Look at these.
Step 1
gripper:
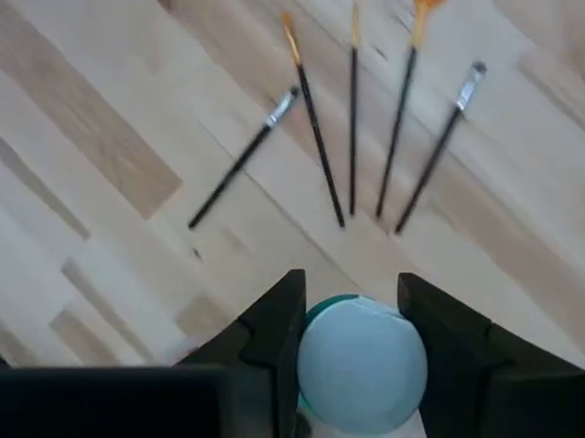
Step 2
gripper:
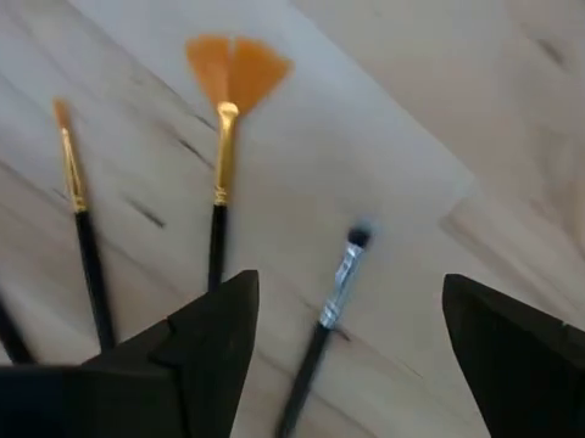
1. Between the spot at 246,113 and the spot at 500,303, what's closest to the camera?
spot at 500,303
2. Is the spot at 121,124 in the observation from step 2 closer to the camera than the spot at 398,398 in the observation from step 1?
No
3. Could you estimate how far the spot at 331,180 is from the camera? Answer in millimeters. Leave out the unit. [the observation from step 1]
310
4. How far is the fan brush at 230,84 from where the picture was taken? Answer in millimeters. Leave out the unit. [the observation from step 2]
128
